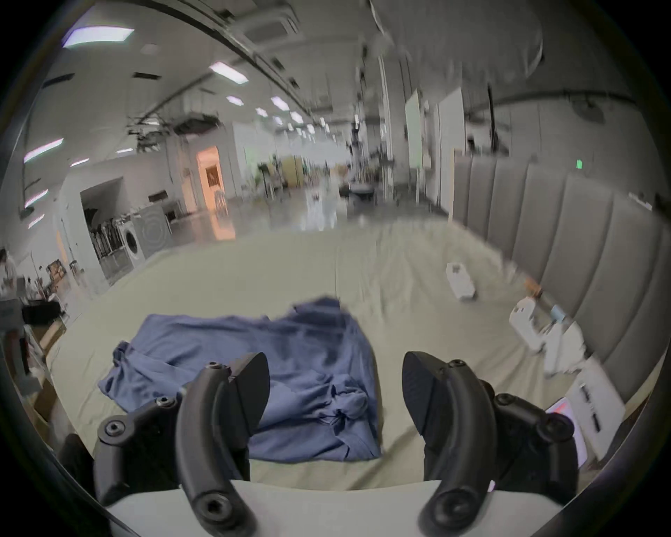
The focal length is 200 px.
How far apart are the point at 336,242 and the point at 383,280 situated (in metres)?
0.333

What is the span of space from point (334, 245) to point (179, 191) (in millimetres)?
8284

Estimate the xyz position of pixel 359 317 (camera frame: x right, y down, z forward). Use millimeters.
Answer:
(52, 107, 428)

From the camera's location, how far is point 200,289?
572 mm

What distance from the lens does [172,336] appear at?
375mm

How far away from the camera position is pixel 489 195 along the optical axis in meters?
0.581

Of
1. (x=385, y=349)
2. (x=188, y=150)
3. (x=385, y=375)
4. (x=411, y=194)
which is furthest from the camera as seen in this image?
(x=188, y=150)

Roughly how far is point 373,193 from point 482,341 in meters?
3.824

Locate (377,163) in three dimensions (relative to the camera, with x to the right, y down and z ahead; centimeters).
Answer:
(84.2, -210.7, 357.0)

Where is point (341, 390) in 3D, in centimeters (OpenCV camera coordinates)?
(0.8, 18.2, 26.1)

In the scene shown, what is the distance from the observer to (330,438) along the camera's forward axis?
20.4 cm

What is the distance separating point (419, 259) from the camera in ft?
2.021

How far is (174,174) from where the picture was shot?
212.77 inches

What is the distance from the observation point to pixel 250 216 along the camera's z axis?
4120 millimetres

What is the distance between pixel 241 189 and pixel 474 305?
7805mm

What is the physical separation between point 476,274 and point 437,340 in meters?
0.304

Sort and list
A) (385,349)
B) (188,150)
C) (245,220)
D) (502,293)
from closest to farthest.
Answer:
(385,349)
(502,293)
(245,220)
(188,150)

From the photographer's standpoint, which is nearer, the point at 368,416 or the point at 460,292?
the point at 368,416

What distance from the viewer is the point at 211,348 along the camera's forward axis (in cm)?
34.9

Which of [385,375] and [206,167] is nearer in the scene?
[385,375]

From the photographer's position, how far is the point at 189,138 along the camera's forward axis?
209.19 inches

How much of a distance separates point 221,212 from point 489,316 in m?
6.526

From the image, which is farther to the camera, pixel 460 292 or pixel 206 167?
pixel 206 167
